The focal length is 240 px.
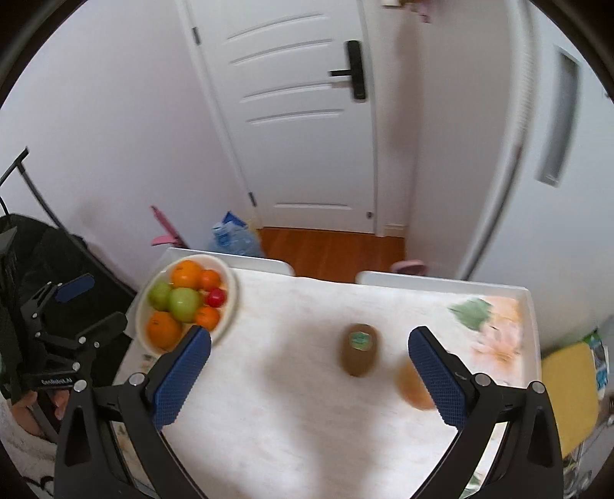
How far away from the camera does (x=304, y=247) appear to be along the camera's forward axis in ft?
4.72

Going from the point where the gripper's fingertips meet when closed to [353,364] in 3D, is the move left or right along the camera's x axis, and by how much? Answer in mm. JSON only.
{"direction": "right", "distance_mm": 50}

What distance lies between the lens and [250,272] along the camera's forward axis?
15.28 inches

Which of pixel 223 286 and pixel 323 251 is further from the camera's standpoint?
pixel 323 251

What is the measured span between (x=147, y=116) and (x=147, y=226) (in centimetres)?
46.2

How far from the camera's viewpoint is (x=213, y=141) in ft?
3.48

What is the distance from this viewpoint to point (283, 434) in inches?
8.76

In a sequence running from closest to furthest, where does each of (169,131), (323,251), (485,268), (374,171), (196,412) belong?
(196,412), (485,268), (169,131), (374,171), (323,251)

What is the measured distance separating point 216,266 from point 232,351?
0.493ft

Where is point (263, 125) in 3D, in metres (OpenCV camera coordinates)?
(-0.222, -0.678, 1.018)

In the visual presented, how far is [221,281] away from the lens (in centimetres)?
38.0

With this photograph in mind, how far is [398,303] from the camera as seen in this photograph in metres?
0.31

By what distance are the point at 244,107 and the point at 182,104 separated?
12.29 inches

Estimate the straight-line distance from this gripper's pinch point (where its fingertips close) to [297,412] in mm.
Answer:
182

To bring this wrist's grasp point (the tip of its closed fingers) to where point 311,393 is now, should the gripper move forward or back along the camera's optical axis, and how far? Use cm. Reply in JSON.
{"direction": "forward", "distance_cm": 12.4}

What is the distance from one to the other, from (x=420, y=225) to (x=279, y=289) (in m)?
0.71

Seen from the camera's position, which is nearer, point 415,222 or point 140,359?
point 140,359

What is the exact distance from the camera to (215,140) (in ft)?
3.53

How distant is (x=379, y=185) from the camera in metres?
1.13

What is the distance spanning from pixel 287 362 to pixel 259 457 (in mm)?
135

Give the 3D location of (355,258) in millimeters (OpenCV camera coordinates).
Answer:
(272, -18, 1320)

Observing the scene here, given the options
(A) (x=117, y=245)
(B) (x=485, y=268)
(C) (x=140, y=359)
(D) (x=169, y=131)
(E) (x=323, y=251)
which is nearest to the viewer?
(C) (x=140, y=359)

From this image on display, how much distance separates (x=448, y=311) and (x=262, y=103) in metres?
1.12

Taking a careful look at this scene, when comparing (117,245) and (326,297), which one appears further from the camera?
(117,245)

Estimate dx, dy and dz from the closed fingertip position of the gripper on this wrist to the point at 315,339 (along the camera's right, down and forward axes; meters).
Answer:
(0.010, 0.066, 0.170)

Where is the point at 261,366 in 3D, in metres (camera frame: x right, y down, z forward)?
(-0.061, 0.139, 0.285)

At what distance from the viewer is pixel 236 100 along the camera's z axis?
3.033 feet
